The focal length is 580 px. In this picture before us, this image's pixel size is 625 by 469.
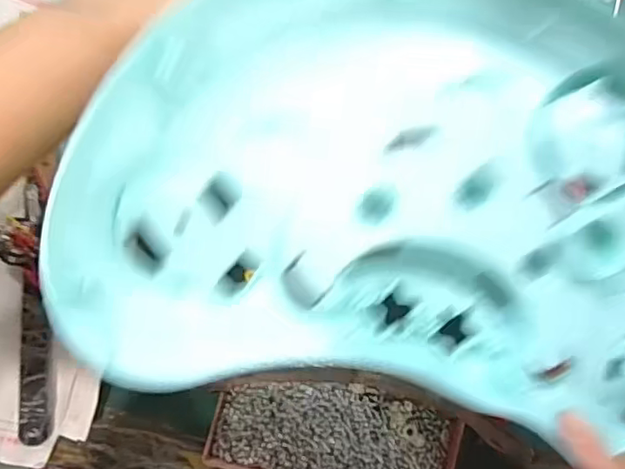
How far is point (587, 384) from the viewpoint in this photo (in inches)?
11.31

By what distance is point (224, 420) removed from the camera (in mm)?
370

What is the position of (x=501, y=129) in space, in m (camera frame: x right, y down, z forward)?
(0.098, -0.054, 0.288)

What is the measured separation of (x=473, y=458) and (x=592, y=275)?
0.566 feet

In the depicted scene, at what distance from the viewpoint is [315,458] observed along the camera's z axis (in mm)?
369

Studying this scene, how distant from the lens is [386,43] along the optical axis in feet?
0.895

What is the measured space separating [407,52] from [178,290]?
0.503 feet

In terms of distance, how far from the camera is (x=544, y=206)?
0.285 meters

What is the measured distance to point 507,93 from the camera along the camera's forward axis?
0.285 meters

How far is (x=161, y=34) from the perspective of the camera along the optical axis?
24.1 cm

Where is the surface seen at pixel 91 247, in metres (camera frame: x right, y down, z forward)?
(-0.085, 0.006, 0.239)

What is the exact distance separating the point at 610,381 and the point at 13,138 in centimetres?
30.7

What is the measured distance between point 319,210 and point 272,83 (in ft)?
0.199

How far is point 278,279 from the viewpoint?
27.0 centimetres

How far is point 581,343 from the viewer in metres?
0.285

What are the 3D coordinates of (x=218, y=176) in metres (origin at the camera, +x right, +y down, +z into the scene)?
(-0.041, -0.026, 0.266)

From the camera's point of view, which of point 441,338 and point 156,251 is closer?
point 156,251

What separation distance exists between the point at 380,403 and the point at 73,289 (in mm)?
223

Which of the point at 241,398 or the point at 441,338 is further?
the point at 241,398

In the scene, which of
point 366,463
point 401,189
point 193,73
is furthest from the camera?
point 366,463

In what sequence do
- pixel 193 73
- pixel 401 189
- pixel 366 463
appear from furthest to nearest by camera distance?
pixel 366 463 > pixel 401 189 > pixel 193 73

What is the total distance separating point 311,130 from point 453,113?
0.242ft

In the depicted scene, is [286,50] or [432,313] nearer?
[286,50]
